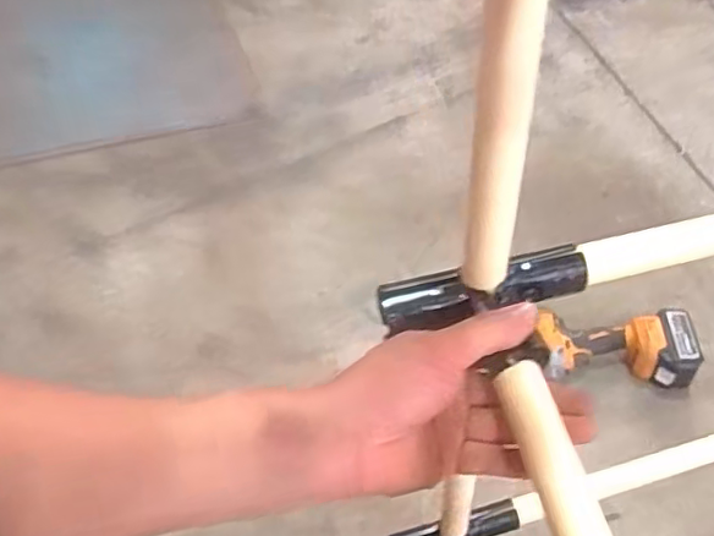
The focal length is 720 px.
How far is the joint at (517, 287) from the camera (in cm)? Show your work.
Edges: (379, 314), (587, 268)
Physical size ≈ 13.4 cm
Size in pixels = sqrt((587 - 379)^2 + (314 - 268)^2) = 213 px
Depth = focal length * physical size / size in pixels = 720 * 13.4 / 213 = 45.3 cm
